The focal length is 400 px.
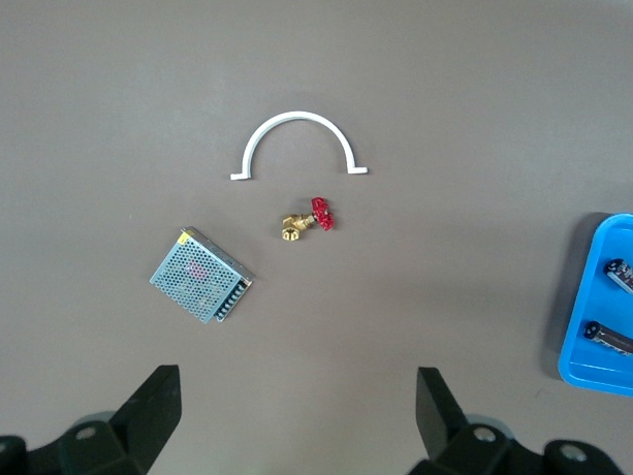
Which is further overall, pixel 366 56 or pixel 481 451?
pixel 366 56

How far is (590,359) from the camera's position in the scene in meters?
0.606

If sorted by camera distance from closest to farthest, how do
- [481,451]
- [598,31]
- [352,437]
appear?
[481,451]
[598,31]
[352,437]

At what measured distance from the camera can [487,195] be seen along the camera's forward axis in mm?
583

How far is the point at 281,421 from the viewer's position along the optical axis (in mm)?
675

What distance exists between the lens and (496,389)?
63.1 cm

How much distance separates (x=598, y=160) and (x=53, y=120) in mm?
819

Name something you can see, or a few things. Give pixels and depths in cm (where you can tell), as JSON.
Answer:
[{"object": "shallow bright-blue plastic tray", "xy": [580, 325], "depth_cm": 59.8}, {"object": "perforated metal box", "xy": [201, 277], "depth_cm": 60.9}, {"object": "white plastic half-ring", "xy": [299, 116]}]

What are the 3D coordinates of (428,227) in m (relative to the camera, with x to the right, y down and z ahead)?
(0.168, -0.015, 0.599)

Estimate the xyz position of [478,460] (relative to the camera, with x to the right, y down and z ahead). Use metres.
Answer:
(0.039, 0.053, 0.094)

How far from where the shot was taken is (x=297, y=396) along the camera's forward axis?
26.14 inches

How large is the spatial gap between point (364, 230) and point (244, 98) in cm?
26.5

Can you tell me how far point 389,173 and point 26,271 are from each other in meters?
0.617

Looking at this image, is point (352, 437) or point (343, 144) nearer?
point (343, 144)

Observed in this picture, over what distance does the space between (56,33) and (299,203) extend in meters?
0.445

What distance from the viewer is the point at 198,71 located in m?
0.592

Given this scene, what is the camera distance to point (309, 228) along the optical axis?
2.020 feet

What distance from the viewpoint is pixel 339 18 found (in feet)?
1.844
